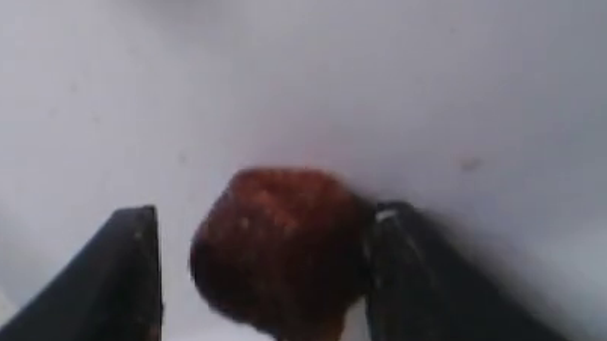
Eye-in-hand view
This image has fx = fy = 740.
The separation between the fingertips and the wrinkled dark red-brown date at 280,255 measures 0.3 cm.
